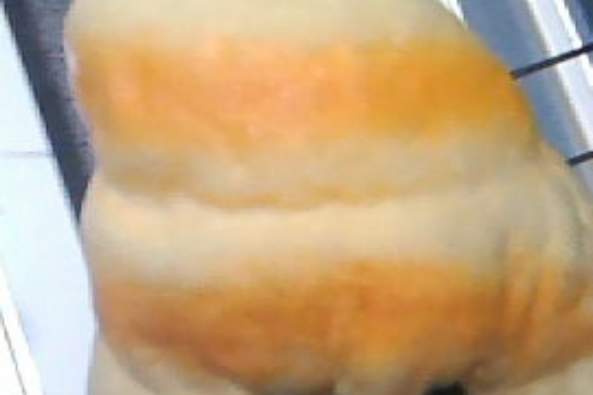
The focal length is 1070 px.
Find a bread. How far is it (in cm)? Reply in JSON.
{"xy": [332, 213], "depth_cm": 11.1}
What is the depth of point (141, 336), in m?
0.116
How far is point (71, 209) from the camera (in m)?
0.256
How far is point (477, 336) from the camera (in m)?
0.114
